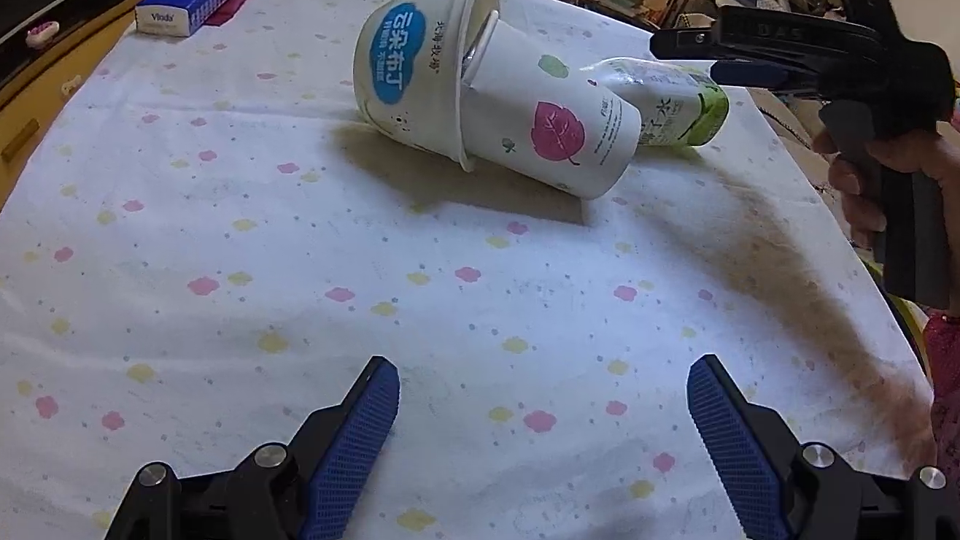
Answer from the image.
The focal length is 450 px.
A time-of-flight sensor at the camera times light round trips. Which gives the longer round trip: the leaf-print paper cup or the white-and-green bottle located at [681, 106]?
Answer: the white-and-green bottle
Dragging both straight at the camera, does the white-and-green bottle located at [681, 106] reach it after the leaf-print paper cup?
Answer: yes
